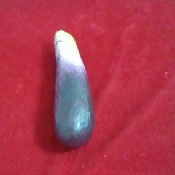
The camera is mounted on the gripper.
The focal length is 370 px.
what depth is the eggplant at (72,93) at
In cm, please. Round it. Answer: Its depth is about 39 cm.
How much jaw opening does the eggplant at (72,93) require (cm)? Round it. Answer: 4 cm or so.
